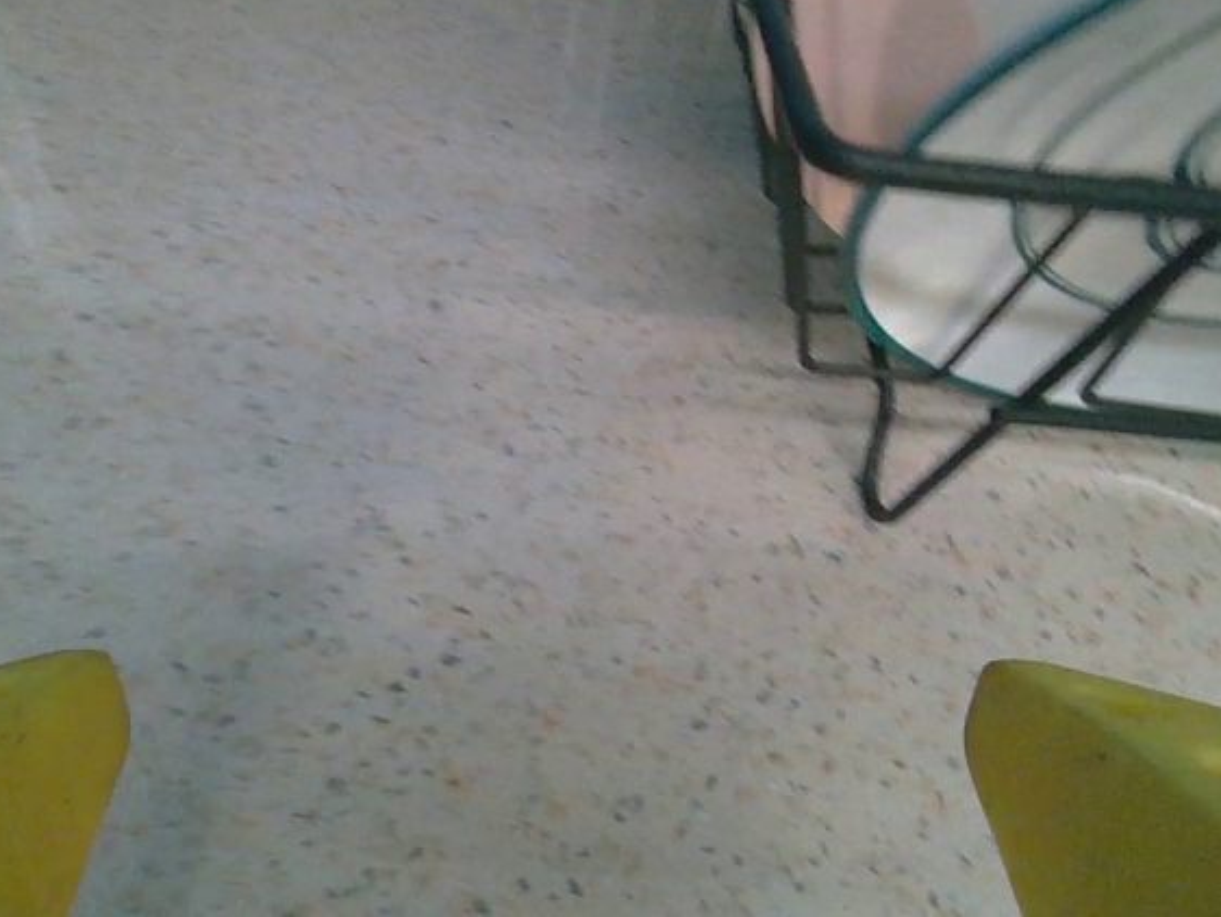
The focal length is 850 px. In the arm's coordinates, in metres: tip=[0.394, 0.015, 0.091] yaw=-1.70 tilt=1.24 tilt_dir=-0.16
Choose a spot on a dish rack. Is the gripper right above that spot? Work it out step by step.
Dish rack: pixel (798, 135)
Where the gripper would land: (502, 892)
Gap right in the picture ~ 0.031 m
Gap up in the picture ~ 0.064 m
Picture right, in the arm's axes = (cos(yaw), sin(yaw)) = (cos(-1.70), sin(-1.70)) = (-0.129, -0.992)
Picture up, in the arm's axes = (-sin(yaw), cos(yaw)) = (0.992, -0.129)
Move = gap right * picture right + gap up * picture up = 0.031 * (-0.129, -0.992) + 0.064 * (0.992, -0.129) = (0.059, -0.039) m
New position = tip + move = (0.394, 0.015) + (0.059, -0.039) = (0.453, -0.024) m
Distance to move = sqrt(0.059**2 + (-0.039)**2) = 0.071 m
Lined up (within 0.02 m)? 0.071 >= 0.02, so no
